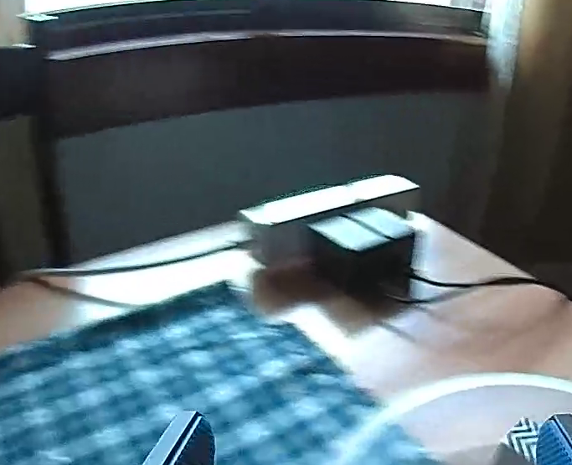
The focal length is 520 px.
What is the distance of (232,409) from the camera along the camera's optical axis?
30.2 cm

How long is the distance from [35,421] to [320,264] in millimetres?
265

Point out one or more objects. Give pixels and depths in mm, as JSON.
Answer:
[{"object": "blue-and-white plaid cloth", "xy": [35, 424], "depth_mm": 283}]

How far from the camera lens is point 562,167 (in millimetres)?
1005

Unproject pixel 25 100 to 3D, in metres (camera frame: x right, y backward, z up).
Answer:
(-0.319, -0.555, 0.162)

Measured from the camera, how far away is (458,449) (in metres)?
0.269

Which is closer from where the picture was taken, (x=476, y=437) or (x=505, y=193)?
(x=476, y=437)

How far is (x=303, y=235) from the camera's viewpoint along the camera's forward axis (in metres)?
0.452

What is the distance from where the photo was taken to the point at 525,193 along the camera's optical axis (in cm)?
98.1

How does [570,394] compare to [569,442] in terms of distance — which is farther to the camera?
[570,394]

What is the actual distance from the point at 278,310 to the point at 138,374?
123 millimetres

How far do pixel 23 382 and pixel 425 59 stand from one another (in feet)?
2.732

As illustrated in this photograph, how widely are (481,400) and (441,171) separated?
79.9cm

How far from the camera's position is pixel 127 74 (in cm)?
66.5

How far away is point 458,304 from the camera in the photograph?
1.330 ft

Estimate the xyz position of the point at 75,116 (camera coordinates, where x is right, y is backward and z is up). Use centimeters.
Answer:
(-28.9, -65.0, 15.9)

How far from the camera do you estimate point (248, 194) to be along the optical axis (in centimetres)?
82.7

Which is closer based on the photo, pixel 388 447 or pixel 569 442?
pixel 569 442
